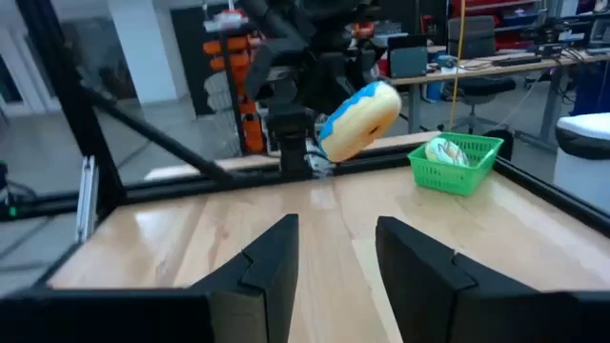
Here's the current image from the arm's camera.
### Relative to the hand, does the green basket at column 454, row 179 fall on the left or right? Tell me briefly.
The answer is right.

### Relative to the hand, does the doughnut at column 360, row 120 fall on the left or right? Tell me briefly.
The answer is right.

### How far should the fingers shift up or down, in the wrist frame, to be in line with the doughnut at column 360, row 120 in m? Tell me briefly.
Roughly 0.009 m up.

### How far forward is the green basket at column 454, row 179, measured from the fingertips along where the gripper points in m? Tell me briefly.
0.355 m along the approach axis.

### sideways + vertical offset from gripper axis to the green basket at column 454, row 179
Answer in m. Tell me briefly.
You'd move 0.222 m right and 0.125 m down.

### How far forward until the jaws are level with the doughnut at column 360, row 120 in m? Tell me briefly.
Approx. 0.149 m.

